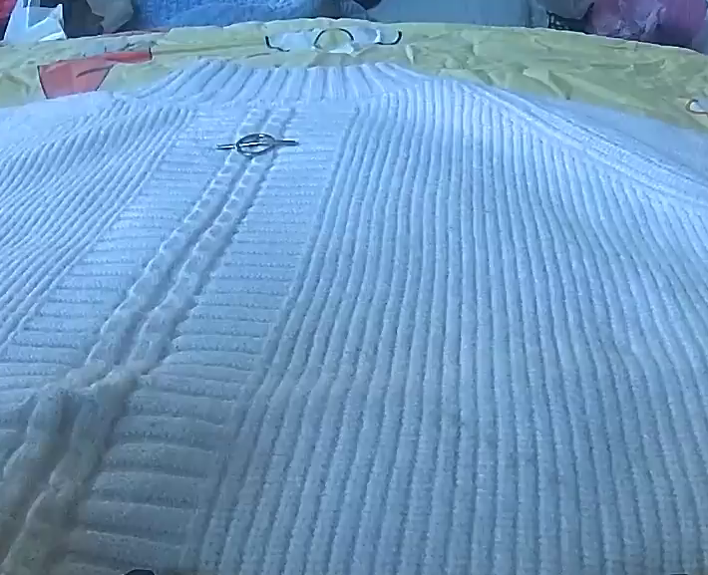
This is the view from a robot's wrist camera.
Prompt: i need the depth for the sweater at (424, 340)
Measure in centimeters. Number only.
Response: 20.8

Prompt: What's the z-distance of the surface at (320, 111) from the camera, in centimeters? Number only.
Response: 38.4

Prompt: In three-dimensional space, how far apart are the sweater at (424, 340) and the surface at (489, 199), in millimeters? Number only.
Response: 95

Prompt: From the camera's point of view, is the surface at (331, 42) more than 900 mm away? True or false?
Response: False

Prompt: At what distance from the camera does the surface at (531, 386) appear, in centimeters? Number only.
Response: 18.9

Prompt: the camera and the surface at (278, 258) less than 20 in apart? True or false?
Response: True

